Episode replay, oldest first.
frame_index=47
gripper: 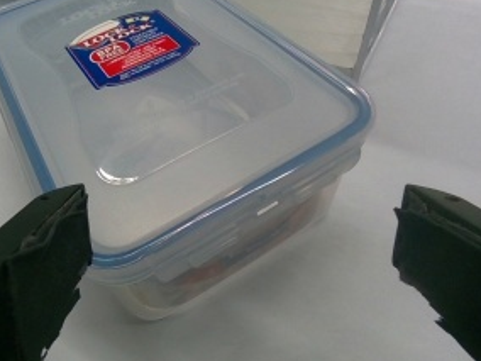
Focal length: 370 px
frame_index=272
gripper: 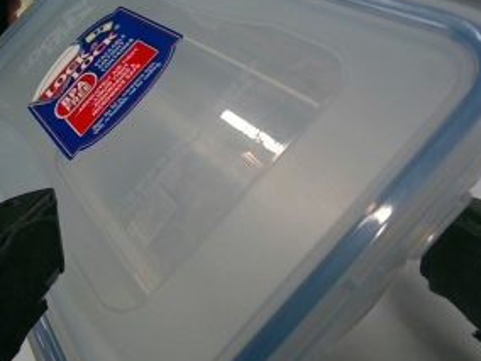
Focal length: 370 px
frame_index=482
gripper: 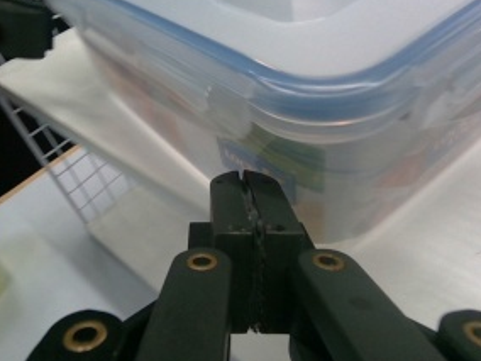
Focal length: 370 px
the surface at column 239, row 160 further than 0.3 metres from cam Nope.
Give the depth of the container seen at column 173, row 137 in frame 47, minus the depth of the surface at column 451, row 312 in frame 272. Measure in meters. 0.024 metres.
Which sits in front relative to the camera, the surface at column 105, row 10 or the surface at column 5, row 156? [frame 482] The surface at column 105, row 10.
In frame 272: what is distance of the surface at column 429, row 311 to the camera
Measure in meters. Approx. 0.120 metres.
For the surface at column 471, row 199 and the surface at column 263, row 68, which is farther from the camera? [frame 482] The surface at column 471, row 199.
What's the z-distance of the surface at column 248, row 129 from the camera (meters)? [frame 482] Approx. 0.113 metres.
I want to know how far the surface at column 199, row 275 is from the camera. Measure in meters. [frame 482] Approx. 0.069 metres.
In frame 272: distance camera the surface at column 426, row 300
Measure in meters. Approx. 0.122 metres.
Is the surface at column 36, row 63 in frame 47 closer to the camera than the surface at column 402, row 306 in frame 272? Nope.
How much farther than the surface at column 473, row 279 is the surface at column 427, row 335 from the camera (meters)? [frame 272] Approx. 0.040 metres.
